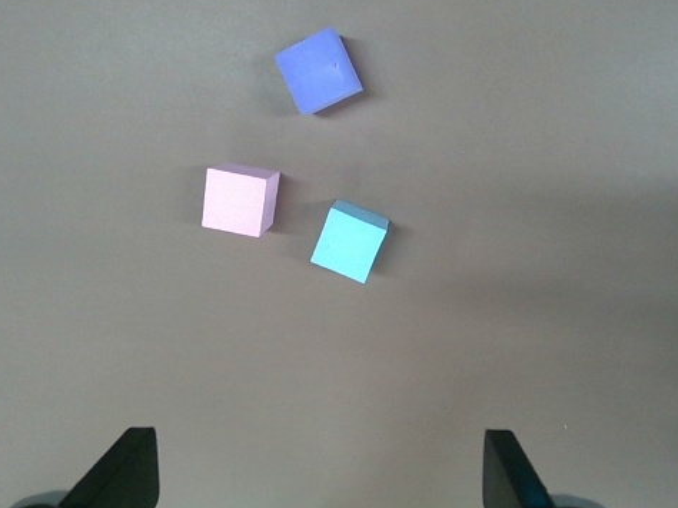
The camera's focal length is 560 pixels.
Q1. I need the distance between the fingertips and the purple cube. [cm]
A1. roughly 42.1 centimetres

